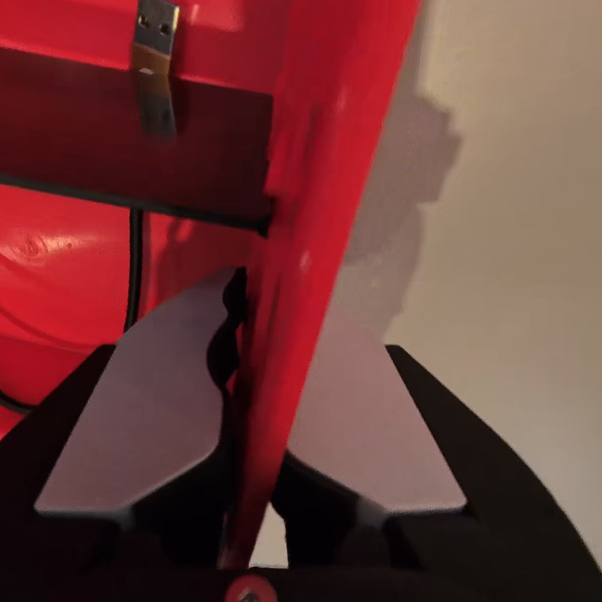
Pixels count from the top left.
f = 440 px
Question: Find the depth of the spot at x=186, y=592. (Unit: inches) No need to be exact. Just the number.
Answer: 2

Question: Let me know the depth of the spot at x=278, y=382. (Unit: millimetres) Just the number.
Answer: 63

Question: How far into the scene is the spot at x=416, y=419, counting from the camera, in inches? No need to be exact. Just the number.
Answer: 3

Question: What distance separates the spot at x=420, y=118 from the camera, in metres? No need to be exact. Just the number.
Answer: 0.13

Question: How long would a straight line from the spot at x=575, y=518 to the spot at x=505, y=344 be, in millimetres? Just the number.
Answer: 133

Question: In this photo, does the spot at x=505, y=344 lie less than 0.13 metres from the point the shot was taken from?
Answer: nope

